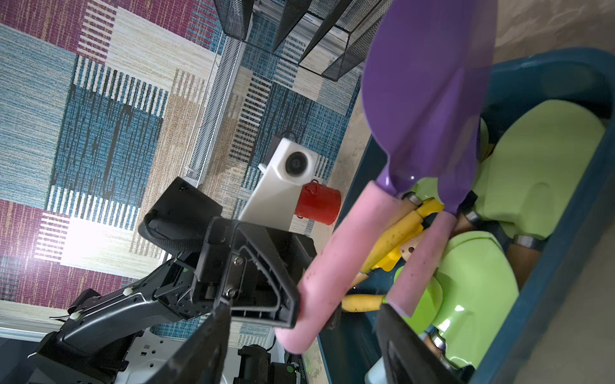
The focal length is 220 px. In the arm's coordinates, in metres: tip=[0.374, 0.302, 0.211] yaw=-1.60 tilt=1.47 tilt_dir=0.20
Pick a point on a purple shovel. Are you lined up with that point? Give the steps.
Purple shovel: at (428, 68)
Where the gripper would land, going straight down: (497, 352)
Gap right in the image ~ 0.091 m, ignoring height (the point only appears left of the landing spot because of the viewpoint)
Gap up in the image ~ 0.054 m
Image right, in the arm's axes = (cos(yaw), sin(yaw)) = (cos(-1.60), sin(-1.60)) = (-0.029, -1.000)
Image up, in the arm's axes = (-sin(yaw), cos(yaw)) = (1.000, -0.029)
Move = gap right * image right + gap up * image up = 0.091 * (-0.029, -1.000) + 0.054 * (1.000, -0.029) = (0.051, -0.093) m
Goal = tip + move = (0.374, 0.302) + (0.051, -0.093) = (0.425, 0.209) m
Length of the move = sqrt(0.051**2 + (-0.093)**2) = 0.106 m
Lined up (within 0.02 m)? 0.106 >= 0.02, so no
